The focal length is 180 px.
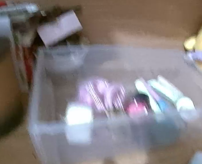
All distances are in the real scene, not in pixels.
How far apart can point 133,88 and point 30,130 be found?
8.83 inches

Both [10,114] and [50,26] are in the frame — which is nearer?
[10,114]

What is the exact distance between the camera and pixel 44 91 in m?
0.222

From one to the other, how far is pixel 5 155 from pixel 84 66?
18.4 centimetres

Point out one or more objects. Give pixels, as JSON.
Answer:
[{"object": "clear bin", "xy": [128, 120]}]

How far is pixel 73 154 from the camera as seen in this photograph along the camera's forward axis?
0.554 ft

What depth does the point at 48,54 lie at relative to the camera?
10.33 inches

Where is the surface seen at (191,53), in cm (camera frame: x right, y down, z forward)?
(21.9, -8.0, 39.3)

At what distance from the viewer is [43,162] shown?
16.3 cm

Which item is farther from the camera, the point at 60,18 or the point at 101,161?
the point at 60,18

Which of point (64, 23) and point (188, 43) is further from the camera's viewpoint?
point (188, 43)

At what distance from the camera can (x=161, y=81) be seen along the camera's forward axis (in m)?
0.329

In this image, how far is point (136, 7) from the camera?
38.4 centimetres

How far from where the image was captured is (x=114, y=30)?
40.3 centimetres

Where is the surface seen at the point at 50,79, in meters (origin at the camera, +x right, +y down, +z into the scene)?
(-0.085, -0.007, 0.290)

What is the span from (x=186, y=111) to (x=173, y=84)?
0.192 meters

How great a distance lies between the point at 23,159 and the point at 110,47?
209 millimetres

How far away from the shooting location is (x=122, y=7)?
37.7cm
